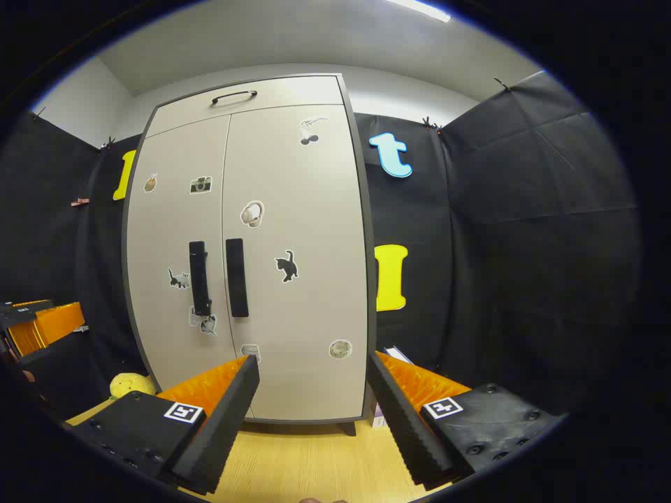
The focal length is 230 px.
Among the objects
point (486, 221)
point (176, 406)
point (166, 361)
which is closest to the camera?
point (176, 406)

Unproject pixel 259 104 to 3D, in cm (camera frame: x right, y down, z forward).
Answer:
(-15.3, -37.2, 37.0)

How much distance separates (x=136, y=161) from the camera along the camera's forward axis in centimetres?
33.5

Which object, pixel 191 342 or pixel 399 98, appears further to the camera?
pixel 399 98

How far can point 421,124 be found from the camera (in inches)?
36.06

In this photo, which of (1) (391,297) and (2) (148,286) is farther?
(1) (391,297)

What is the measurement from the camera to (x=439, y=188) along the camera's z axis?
0.921m

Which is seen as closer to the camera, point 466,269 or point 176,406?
point 176,406

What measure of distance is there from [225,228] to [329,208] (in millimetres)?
189

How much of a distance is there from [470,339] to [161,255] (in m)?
1.122

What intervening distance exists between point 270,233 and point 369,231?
16.9 centimetres

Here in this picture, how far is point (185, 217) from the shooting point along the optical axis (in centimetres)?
35.3

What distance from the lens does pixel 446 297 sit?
3.019ft

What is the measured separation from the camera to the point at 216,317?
0.355 meters

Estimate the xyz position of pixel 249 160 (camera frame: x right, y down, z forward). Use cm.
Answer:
(-15.8, -19.8, 36.7)

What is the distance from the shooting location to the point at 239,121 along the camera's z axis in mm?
366

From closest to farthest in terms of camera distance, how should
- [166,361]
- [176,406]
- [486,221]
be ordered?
[176,406], [166,361], [486,221]

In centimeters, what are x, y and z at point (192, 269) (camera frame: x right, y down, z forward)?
(-24.1, 3.4, 32.2)

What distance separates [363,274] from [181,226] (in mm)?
358

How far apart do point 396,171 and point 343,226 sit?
66.0 centimetres

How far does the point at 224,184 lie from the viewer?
0.362 metres

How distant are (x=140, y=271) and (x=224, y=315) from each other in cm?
22.6

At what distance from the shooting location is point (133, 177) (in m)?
0.334
